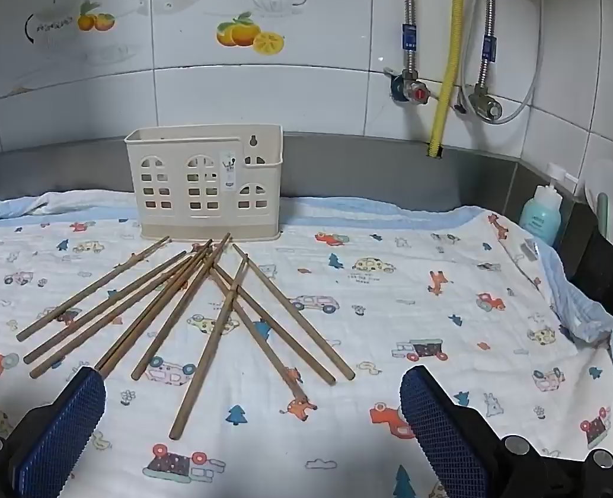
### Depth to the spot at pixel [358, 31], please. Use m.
0.483 metres

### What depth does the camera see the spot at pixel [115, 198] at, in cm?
52.9 centimetres

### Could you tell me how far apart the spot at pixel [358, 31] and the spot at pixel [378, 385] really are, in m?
0.483 metres

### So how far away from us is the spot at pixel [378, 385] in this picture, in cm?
29.8 centimetres

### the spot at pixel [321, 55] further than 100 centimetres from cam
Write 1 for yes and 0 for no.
0

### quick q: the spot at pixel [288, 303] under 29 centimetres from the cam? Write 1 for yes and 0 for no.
0

